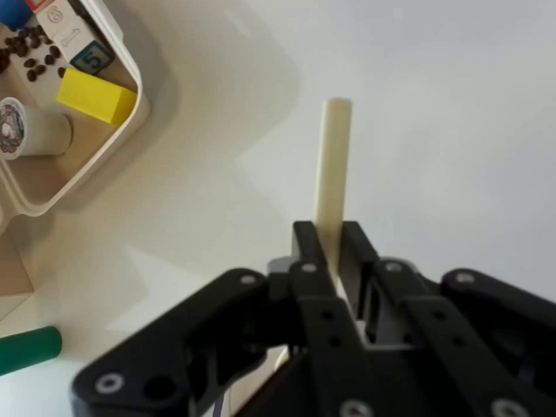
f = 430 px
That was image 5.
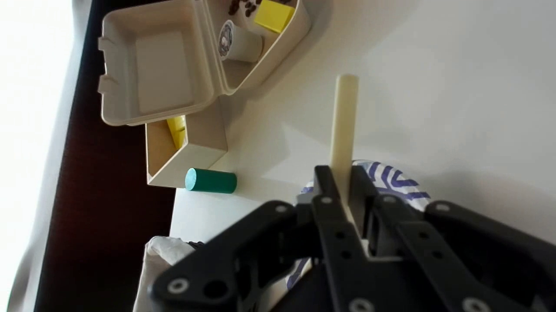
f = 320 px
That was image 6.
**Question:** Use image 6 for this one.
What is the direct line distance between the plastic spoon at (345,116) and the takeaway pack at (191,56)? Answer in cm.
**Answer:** 39.2 centimetres

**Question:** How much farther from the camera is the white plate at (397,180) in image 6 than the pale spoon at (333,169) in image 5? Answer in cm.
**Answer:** 6.5 centimetres

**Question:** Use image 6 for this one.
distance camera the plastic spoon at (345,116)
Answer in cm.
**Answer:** 16.1 centimetres

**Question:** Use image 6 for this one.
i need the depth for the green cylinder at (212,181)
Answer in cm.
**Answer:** 40.2 centimetres

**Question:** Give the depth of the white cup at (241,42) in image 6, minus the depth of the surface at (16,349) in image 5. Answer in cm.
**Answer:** 8.1 centimetres

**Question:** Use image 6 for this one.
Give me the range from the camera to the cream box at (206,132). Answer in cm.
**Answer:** 44.2 centimetres

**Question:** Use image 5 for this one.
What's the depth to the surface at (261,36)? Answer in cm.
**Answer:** 32.2 centimetres

